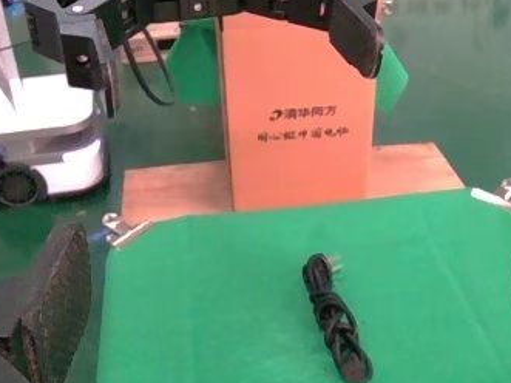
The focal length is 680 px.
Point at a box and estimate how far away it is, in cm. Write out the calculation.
Pixel: (300, 98)
Opposite edges: (224, 111), (374, 111)
Apparent span = 374 - 224 = 150 px
Physical span ≈ 36.0 cm
Distance = focal length × physical span / apparent span = 680 × 36.0 / 150 = 163.2 cm
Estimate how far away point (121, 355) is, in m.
0.77
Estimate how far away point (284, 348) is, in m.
0.77
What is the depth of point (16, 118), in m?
2.00
